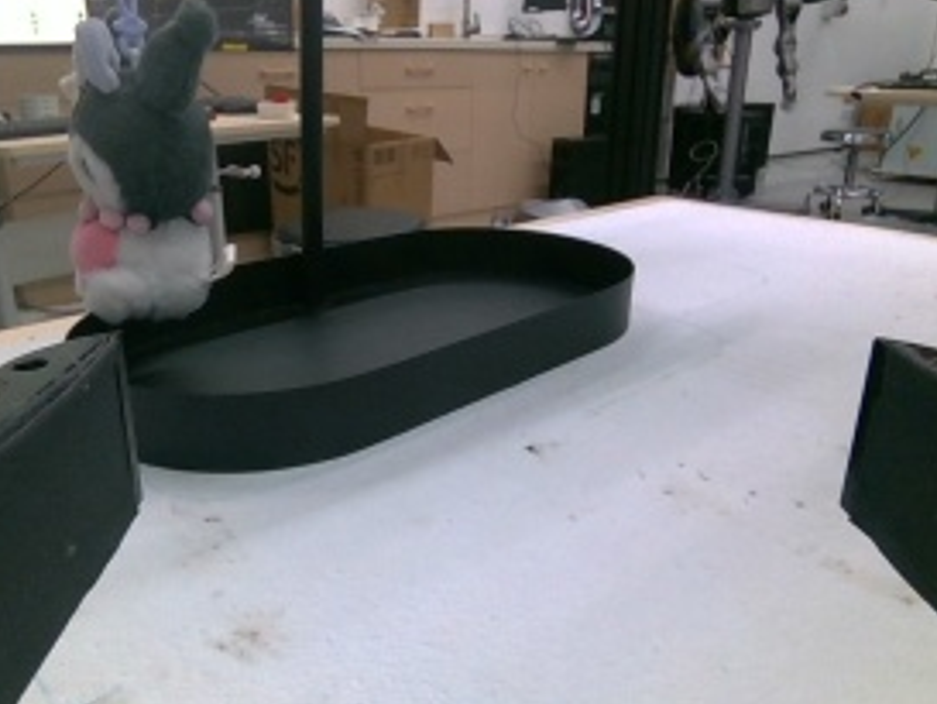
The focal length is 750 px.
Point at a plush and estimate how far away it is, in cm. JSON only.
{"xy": [149, 259], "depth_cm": 30.4}
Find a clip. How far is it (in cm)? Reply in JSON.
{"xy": [128, 25], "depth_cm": 29.1}
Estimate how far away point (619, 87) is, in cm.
154.2
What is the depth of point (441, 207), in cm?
321.8
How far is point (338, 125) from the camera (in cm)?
217.0
